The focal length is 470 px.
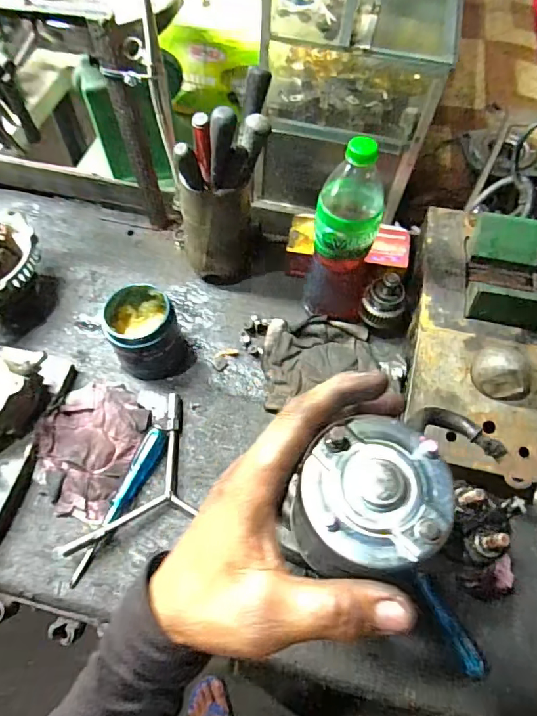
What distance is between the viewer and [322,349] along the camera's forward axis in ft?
2.186

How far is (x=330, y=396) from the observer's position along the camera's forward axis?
23.5 cm

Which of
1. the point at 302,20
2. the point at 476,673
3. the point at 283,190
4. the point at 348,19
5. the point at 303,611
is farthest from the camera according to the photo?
the point at 283,190

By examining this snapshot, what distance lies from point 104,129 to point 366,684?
890mm

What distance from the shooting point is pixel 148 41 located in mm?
513

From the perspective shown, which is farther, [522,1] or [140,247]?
[522,1]

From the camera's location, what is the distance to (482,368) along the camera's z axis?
512mm

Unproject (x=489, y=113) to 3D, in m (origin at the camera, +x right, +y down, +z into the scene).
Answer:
(0.448, -0.496, 0.969)

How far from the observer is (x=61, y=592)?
0.523 meters

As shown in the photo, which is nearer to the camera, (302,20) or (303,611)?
(303,611)

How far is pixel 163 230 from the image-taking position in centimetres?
78.8

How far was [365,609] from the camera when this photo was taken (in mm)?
204

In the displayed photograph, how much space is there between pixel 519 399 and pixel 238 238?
409 mm

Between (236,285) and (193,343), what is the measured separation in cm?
12.1

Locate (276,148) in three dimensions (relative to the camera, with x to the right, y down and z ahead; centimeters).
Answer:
(1.1, -32.5, 73.0)

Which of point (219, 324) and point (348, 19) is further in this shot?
point (219, 324)

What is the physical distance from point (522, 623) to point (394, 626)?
17.11 inches

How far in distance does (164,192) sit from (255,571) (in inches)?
25.40

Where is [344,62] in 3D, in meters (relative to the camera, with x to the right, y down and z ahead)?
(0.111, -0.431, 0.688)

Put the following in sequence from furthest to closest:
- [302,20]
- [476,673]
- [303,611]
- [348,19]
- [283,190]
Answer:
[283,190]
[302,20]
[348,19]
[476,673]
[303,611]

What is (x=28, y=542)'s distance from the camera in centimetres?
55.5

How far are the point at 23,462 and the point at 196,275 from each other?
365 mm

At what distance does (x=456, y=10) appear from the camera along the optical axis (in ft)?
2.018
